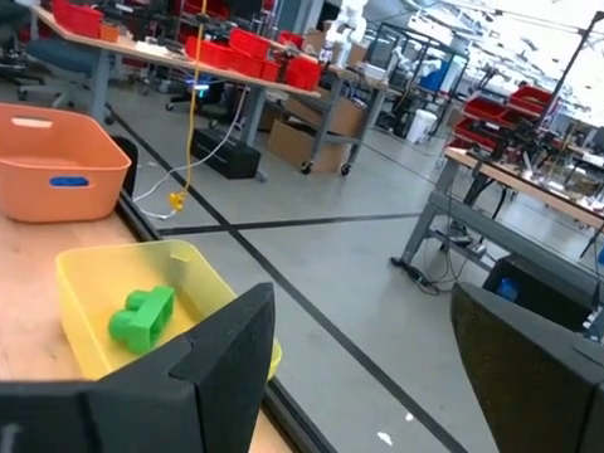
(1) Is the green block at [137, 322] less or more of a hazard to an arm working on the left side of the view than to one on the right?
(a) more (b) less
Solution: (a) more
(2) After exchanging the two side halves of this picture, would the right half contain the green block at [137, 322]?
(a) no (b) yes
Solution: (b) yes
